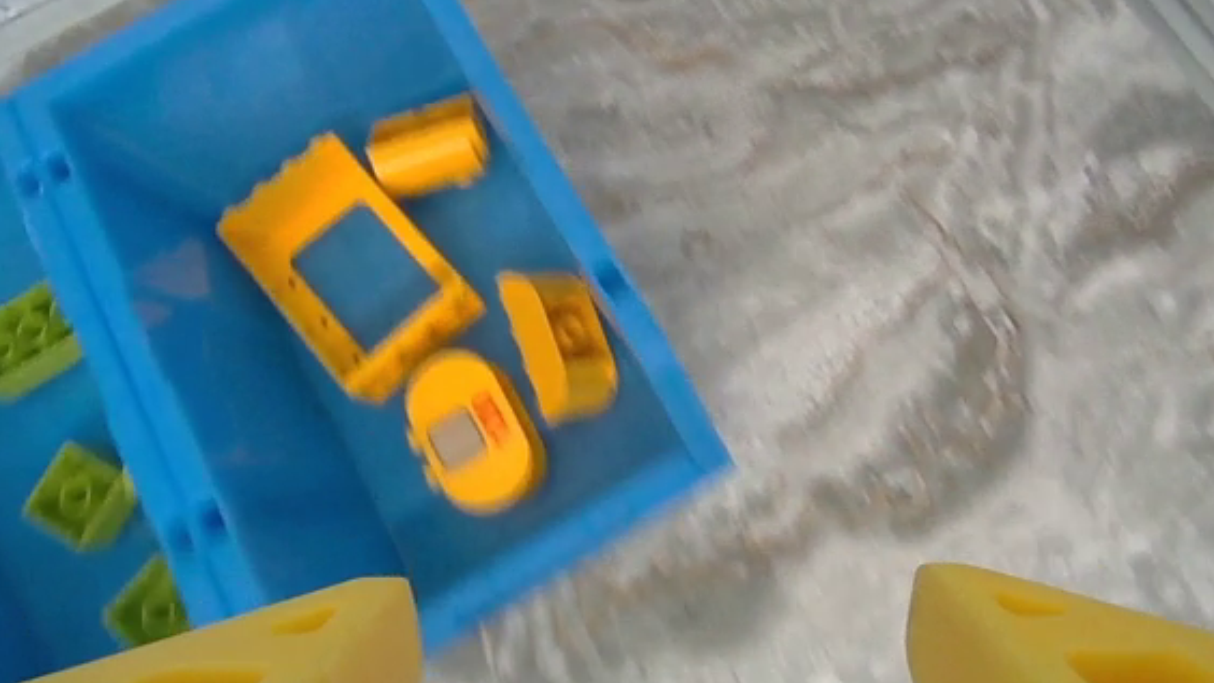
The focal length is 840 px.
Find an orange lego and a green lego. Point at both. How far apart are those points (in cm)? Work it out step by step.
Orange lego: pixel (321, 184), depth ≈ 36.7 cm
Green lego: pixel (20, 345), depth ≈ 36.5 cm
Difference across the image ≈ 15.0 cm
Depth difference = 36.7 - 36.5 = 0.2 cm
Straight-line distance = sqrt(difference across the image^2 + depth difference^2) = sqrt(15.0^2 + 0.2^2) = 15.0 cm
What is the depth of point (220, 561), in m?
0.250
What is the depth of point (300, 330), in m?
0.363
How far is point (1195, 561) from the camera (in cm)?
33.2
